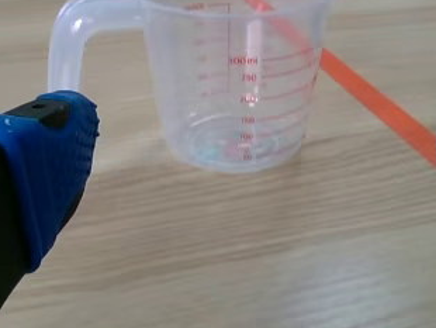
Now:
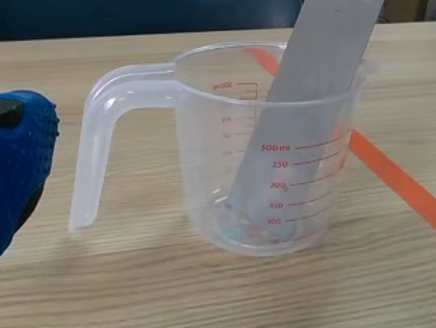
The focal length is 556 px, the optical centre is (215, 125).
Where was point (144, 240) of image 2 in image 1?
[121, 162]
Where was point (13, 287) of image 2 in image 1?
out of view
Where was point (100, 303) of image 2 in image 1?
[77, 220]
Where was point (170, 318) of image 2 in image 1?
[147, 232]
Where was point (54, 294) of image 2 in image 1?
hidden
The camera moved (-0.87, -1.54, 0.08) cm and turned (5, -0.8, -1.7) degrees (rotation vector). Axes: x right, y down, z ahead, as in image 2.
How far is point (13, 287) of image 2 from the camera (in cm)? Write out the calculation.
In image 1: out of view, so can't triangulate
Estimated depth ≈ 24.5 cm
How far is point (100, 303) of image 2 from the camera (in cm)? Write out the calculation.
In image 1: (77, 220)
Lens distortion: small
With the camera's turn undone = (77, 220) rotated by (-5, 0.8, 1.7) degrees = (79, 266)
Parallax in y = 266 - 303 = -37 px
Pixels from centre = 266 - 125 = 141 px
Depth = (focal length · move down - pixels from centre · move ahead) / parallax = (556 · (-1.54) - 141 · 0.08) / (-37) = (-856.24 - 11.28) / (-37) = -867.52 / (-37) = 23.4 cm
